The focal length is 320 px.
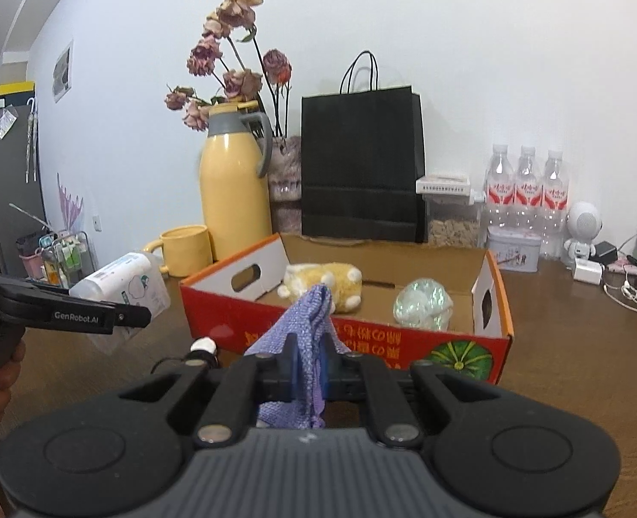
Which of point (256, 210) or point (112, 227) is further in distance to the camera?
point (112, 227)

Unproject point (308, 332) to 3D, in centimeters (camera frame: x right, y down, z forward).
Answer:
(-0.4, 3.0, 12.7)

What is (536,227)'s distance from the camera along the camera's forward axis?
21.07 inches

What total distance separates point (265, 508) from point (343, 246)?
0.45 metres

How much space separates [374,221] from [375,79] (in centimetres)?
32.1

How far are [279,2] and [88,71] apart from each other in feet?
4.14

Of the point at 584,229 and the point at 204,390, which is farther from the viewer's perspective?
the point at 584,229

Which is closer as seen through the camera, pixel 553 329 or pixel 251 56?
pixel 553 329

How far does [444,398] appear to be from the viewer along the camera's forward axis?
0.07 metres

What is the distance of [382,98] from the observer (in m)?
0.55

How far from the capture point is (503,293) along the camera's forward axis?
267 mm

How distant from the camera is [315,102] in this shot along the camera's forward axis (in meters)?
0.62

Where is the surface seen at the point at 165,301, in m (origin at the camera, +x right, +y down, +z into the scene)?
(-0.142, 0.039, 0.272)

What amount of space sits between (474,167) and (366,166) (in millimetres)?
238

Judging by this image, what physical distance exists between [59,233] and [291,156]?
1.92 metres

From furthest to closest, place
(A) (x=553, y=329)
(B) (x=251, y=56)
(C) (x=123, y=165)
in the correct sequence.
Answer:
(C) (x=123, y=165)
(B) (x=251, y=56)
(A) (x=553, y=329)

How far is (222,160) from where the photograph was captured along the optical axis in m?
0.56

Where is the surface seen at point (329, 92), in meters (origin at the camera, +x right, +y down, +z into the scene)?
(0.028, -0.401, 0.698)

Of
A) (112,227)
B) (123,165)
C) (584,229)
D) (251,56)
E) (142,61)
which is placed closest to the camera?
(584,229)

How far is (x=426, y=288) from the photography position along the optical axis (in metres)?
0.32

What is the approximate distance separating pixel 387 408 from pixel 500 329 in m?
0.22

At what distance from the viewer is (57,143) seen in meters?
1.51

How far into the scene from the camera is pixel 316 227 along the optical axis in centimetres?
69.7
